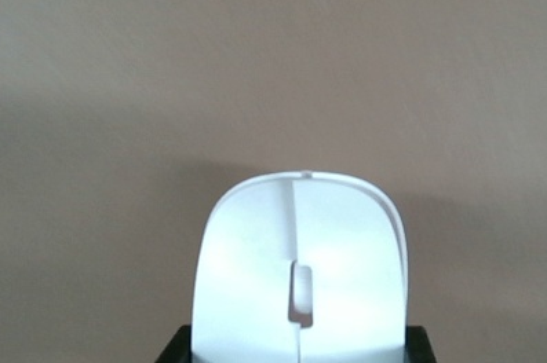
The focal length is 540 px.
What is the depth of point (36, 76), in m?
0.199
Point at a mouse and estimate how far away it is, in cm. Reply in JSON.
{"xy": [301, 288], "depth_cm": 13.4}
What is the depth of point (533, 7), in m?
0.207
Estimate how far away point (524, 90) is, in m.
0.209
